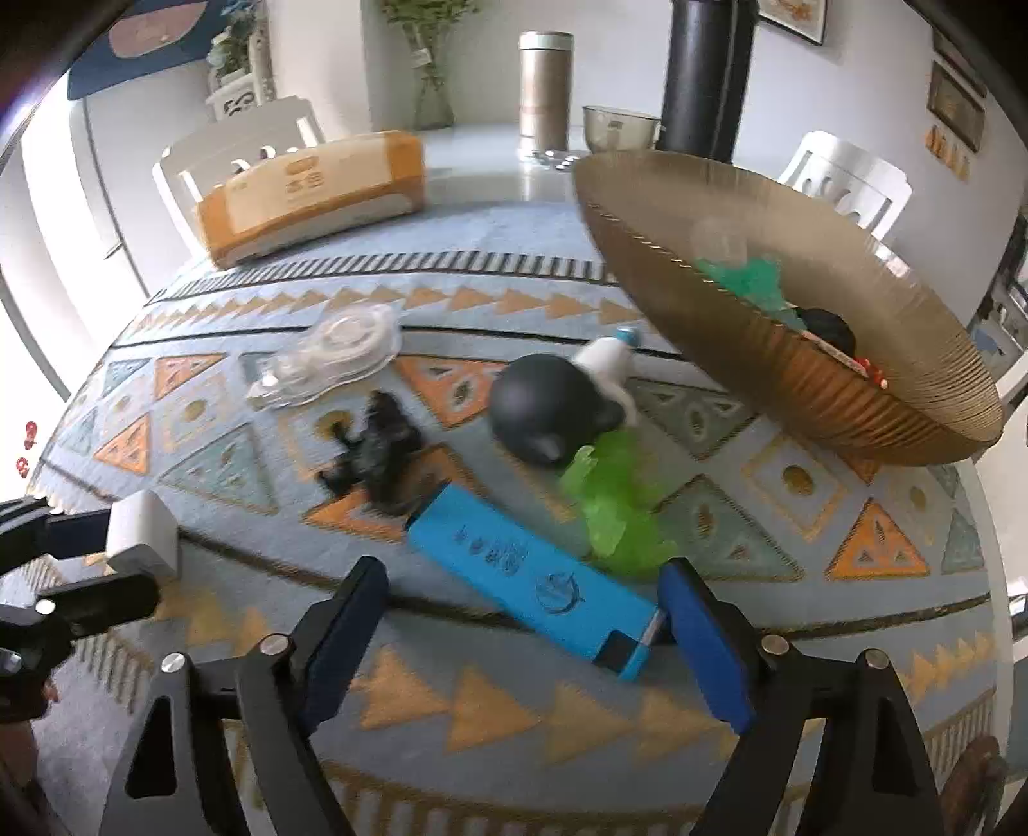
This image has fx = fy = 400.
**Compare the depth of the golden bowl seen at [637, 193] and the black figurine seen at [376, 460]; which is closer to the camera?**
black figurine

